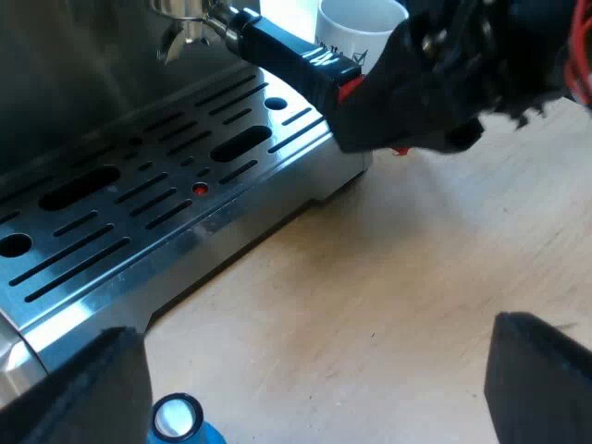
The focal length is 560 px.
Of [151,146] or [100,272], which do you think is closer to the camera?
[100,272]

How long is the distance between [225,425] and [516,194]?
32.0 centimetres

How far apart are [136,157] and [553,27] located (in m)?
0.281

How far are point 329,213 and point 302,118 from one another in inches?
3.06

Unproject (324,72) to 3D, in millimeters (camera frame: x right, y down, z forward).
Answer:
(11, -84, 290)

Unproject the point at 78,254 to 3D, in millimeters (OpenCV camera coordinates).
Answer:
(-131, 11, 328)

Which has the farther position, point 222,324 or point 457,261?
point 457,261

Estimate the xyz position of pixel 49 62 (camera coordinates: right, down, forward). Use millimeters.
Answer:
(-156, -107, 347)

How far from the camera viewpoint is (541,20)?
204 millimetres

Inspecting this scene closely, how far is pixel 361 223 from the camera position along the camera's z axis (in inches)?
17.68

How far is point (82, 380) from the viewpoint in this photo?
92mm

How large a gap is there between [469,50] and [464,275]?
24.0cm

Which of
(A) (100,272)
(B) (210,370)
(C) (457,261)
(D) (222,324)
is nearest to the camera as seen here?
(A) (100,272)

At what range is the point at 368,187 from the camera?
0.480m

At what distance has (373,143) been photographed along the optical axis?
26.5 cm

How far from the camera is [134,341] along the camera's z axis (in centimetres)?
11.1

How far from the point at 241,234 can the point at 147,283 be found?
0.251 ft

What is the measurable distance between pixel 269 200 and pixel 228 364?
4.54 inches

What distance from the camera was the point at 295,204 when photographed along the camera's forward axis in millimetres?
414

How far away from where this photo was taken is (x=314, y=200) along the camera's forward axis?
17.15 inches

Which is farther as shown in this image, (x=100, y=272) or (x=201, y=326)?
(x=201, y=326)

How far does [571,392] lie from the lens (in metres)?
0.087

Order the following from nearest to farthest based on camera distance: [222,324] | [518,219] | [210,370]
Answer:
1. [210,370]
2. [222,324]
3. [518,219]
